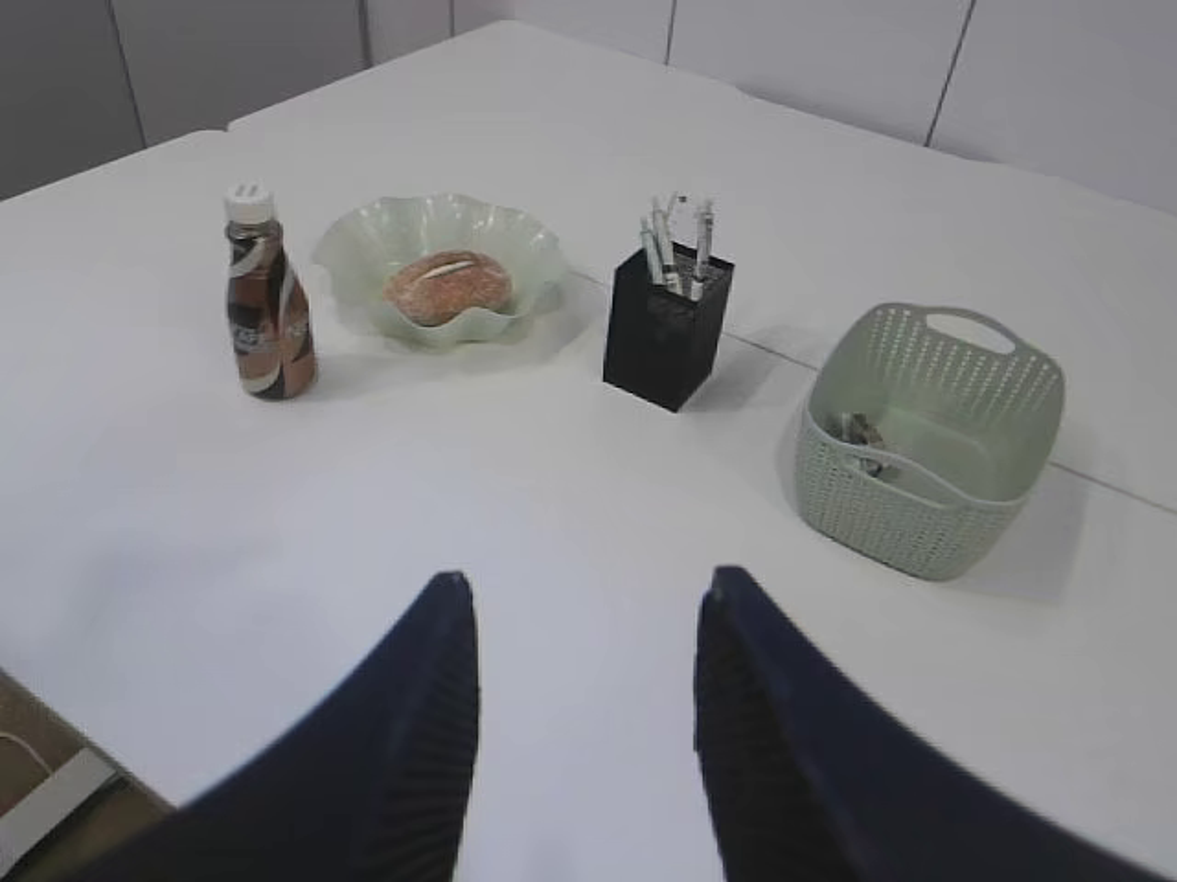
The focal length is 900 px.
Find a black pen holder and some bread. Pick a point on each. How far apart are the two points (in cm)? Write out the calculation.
Black pen holder: pixel (664, 335), depth ~ 69.6 cm
Bread: pixel (444, 283), depth ~ 75.2 cm
Gap across the image ~ 18.6 cm
Depth gap = 75.2 - 69.6 = 5.6 cm
Distance = sqrt(gap across the image**2 + depth gap**2) = sqrt(18.6**2 + 5.6**2) = 19.4 cm
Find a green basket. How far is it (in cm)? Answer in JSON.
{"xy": [966, 414], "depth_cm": 73.0}
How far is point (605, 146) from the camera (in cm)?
112.8
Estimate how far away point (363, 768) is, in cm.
7.4
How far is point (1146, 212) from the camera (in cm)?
110.8
